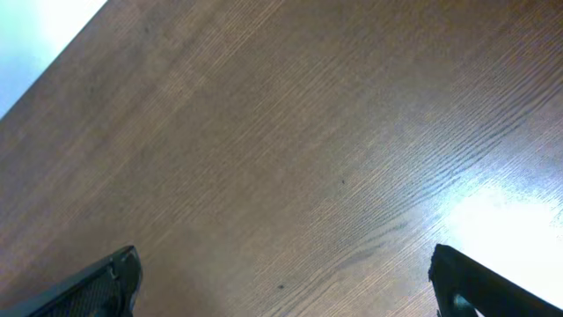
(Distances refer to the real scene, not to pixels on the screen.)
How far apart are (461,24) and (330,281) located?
1.038 feet

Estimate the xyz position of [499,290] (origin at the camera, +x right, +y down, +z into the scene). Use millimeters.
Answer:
(51, 31, 65)

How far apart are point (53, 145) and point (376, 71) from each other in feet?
1.283

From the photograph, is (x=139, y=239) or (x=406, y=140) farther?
(x=139, y=239)

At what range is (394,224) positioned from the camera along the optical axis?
320mm

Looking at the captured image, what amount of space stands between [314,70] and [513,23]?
0.694 feet

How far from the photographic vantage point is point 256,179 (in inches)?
12.92

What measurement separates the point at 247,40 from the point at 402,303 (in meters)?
0.347

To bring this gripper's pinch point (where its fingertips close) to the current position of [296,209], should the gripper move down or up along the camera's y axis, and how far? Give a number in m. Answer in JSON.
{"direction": "down", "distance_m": 0.024}

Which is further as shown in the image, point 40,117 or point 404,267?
point 40,117

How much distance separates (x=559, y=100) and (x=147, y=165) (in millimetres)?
456

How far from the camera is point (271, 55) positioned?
31.8 cm

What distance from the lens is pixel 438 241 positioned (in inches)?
12.49

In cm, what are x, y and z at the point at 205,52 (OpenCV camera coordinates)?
(-8.3, -11.9, 32.3)

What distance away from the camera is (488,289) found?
0.068 metres

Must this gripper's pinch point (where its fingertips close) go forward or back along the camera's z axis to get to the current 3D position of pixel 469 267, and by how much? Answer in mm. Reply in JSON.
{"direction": "back", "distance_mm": 19}

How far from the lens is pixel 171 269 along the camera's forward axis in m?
0.343

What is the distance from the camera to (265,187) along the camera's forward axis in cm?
32.8

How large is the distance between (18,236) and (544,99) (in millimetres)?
632

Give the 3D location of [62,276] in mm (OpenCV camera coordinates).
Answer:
(-273, 149, 355)

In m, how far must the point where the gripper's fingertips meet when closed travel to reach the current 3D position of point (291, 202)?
0.233

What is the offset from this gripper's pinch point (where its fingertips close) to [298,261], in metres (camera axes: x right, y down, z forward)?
(0.023, 0.086, 0.236)

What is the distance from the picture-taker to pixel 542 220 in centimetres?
30.6

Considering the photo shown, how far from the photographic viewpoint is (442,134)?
30.9 cm

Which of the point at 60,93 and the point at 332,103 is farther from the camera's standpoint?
the point at 60,93
